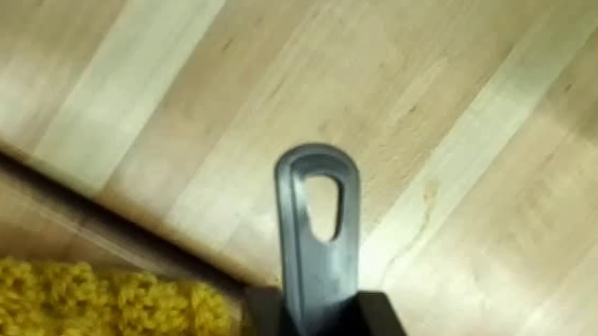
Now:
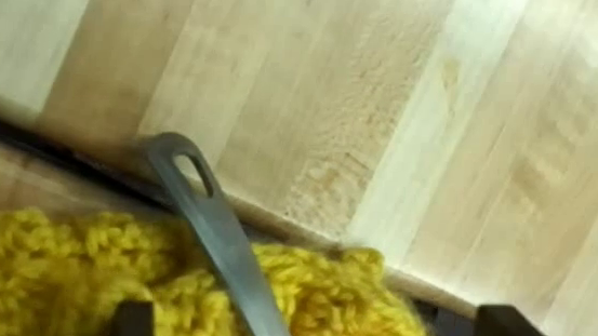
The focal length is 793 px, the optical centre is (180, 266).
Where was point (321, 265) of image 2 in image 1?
hidden
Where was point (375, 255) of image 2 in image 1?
hidden
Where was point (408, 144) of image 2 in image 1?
[385, 239]
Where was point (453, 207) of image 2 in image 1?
[414, 289]
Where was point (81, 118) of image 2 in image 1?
[130, 197]
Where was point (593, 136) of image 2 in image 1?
[545, 247]
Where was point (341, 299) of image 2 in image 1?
out of view
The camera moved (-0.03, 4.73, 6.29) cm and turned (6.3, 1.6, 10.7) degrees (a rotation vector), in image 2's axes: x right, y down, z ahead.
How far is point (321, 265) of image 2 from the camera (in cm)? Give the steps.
Same point in image 1: hidden, so can't triangulate
Depth by eye ≈ 21.1 cm
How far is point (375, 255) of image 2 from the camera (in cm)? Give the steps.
Same point in image 1: hidden, so can't triangulate
Depth by eye ≈ 24.0 cm
